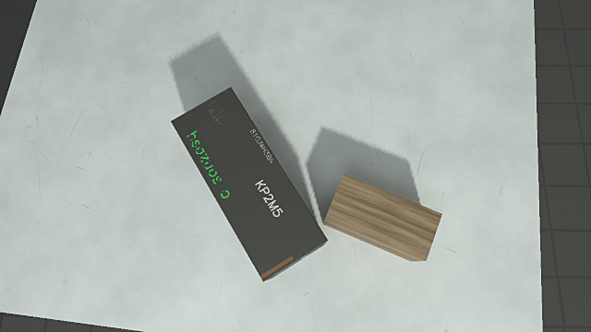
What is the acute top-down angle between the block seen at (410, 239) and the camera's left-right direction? 23 deg
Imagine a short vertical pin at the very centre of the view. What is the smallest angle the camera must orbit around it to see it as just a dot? 14 deg
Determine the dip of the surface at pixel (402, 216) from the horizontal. 0 deg
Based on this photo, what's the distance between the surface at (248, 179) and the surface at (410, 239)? 5 inches
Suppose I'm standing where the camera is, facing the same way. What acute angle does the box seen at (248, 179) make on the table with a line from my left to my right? 58 deg
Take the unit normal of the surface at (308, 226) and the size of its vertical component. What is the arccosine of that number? 0 deg
